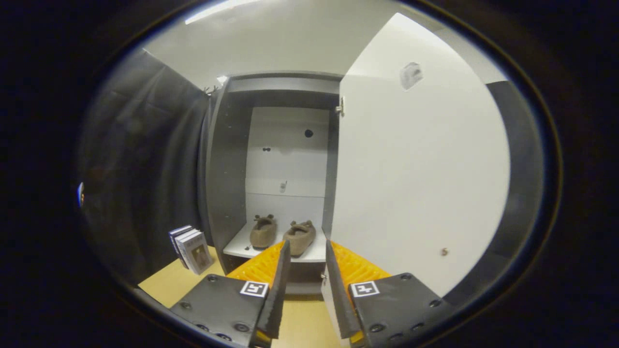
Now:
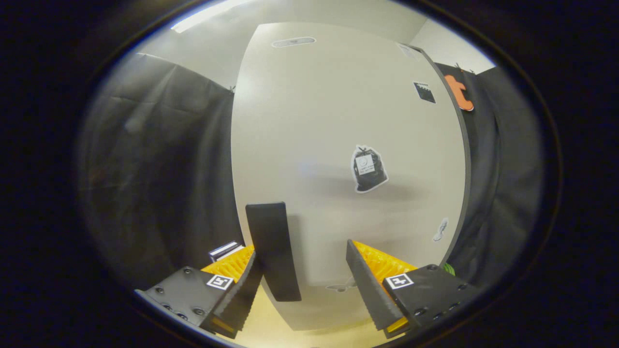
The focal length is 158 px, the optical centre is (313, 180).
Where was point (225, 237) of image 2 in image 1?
[182, 219]
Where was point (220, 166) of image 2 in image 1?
[184, 160]
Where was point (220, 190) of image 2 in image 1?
[181, 181]
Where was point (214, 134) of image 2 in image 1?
[183, 131]
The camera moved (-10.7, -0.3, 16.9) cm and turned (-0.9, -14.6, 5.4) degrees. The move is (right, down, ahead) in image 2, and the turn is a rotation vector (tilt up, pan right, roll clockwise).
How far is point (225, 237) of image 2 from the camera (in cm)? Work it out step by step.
In image 1: (182, 219)
Lens distortion: too large to triangulate
Depth: about 73.2 cm
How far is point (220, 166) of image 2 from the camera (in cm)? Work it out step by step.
In image 1: (184, 160)
Lens distortion: too large to triangulate
Depth: about 77.4 cm
